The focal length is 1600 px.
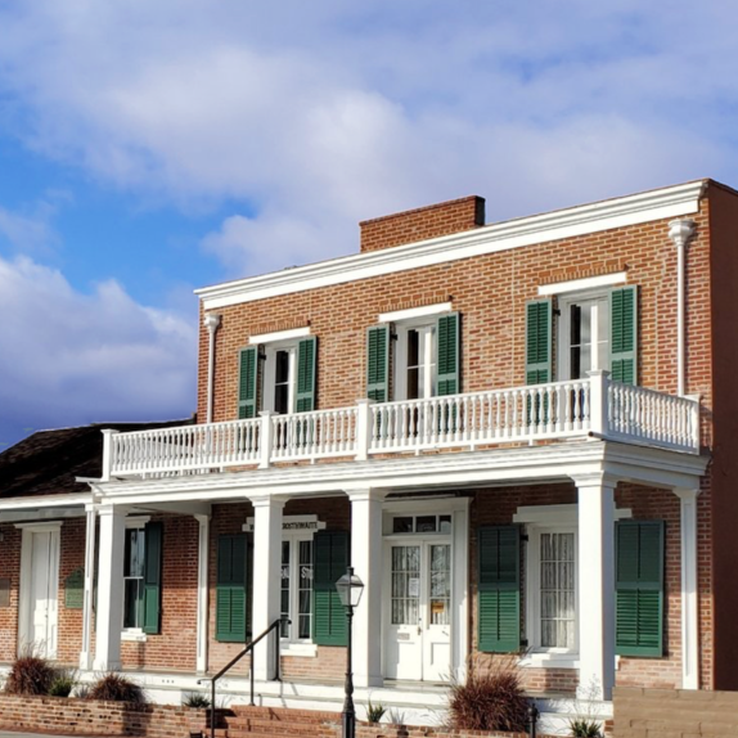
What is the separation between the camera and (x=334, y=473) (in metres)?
24.2

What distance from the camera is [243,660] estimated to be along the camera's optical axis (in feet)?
92.0

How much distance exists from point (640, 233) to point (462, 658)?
7119 mm

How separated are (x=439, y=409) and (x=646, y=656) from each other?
4.65m

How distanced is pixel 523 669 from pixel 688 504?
3.77 m

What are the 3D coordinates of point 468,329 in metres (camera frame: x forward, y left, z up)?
(25.64, -1.60, 0.63)

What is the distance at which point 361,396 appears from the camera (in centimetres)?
2694

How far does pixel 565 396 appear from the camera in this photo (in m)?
21.6

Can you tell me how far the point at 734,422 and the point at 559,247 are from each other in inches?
154

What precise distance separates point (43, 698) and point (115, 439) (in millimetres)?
4577

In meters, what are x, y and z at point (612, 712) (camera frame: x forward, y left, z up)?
(19.74, -3.04, -4.29)

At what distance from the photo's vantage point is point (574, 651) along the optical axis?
2358 cm

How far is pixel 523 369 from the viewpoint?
80.9 ft

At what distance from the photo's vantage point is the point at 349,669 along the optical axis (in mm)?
21066

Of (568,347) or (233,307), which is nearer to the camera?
(568,347)

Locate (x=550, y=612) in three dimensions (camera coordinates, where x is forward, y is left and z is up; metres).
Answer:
(24.15, -2.76, -3.70)

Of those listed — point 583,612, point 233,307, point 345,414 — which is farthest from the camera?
point 233,307

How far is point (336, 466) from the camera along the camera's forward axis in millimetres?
24213

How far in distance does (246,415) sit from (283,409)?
741mm

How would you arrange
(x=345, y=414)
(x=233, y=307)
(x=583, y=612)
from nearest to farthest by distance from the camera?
1. (x=583, y=612)
2. (x=345, y=414)
3. (x=233, y=307)

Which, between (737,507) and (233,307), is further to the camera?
(233,307)

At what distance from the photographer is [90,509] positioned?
28.9 m
